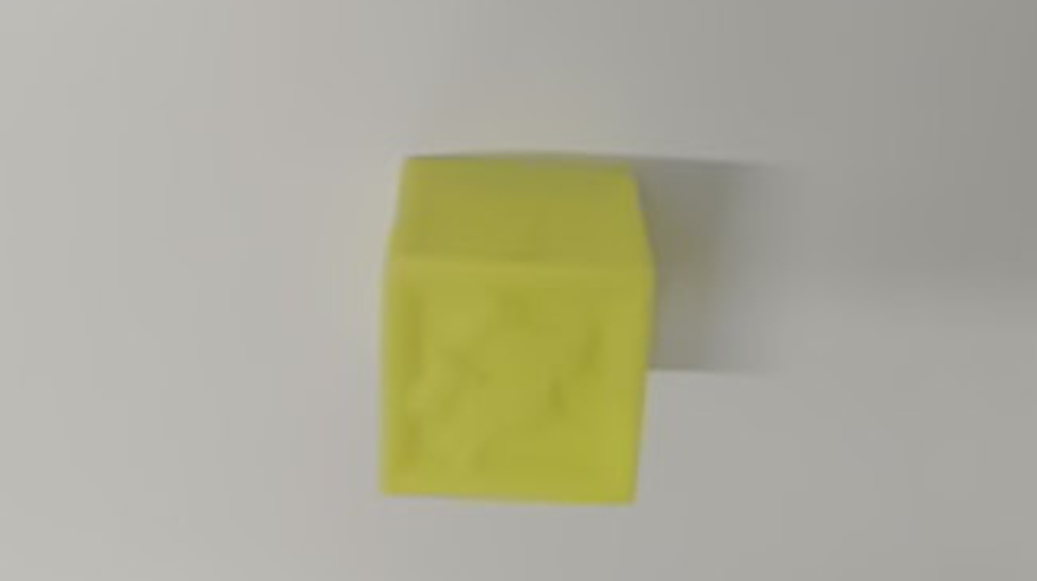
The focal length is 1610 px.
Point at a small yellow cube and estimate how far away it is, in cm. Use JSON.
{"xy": [521, 263], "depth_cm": 32.7}
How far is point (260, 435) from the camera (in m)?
0.40
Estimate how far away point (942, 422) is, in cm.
39.3
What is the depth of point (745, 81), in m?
0.37
